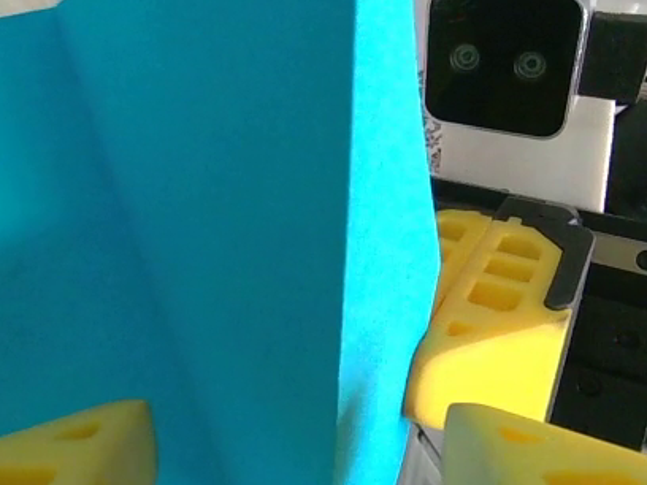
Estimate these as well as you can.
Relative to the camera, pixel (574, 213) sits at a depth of 183 mm.
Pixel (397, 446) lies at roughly 130 mm from the camera.
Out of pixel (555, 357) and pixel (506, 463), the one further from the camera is pixel (555, 357).
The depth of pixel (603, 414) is 185 mm.
